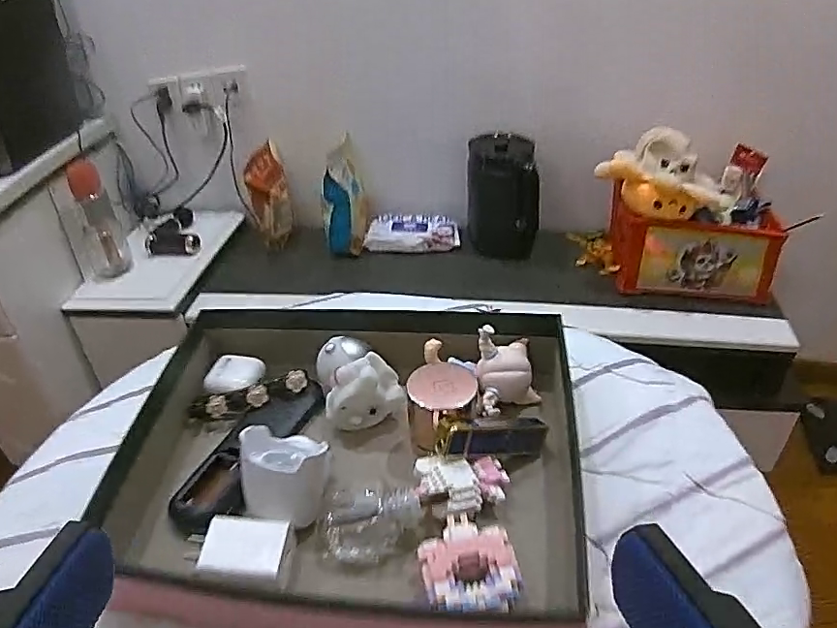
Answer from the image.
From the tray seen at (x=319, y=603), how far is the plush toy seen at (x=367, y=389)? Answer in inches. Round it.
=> 6 inches
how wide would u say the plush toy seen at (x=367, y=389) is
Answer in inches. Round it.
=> 2 inches
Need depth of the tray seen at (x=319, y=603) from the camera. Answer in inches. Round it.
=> 10 inches
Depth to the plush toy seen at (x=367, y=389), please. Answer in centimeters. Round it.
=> 39 centimeters
